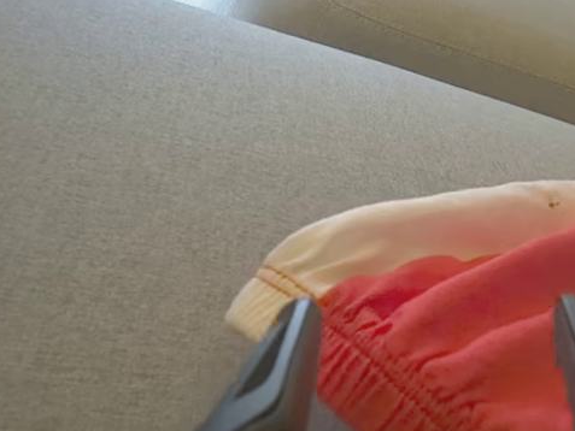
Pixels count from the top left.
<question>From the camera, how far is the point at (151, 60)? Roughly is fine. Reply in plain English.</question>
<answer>From the lens, the point at (151, 60) is about 29 centimetres away.</answer>
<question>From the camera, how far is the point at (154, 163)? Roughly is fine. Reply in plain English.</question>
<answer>From the lens, the point at (154, 163) is about 23 centimetres away.</answer>
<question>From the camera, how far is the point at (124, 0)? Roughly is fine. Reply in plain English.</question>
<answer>From the lens, the point at (124, 0) is about 34 centimetres away.</answer>
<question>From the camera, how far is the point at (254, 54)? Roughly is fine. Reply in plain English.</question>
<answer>From the lens, the point at (254, 54) is about 33 centimetres away.</answer>
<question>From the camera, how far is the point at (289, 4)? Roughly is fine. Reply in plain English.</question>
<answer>From the lens, the point at (289, 4) is about 59 centimetres away.</answer>
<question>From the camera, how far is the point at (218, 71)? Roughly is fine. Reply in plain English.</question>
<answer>From the lens, the point at (218, 71) is about 30 centimetres away.</answer>
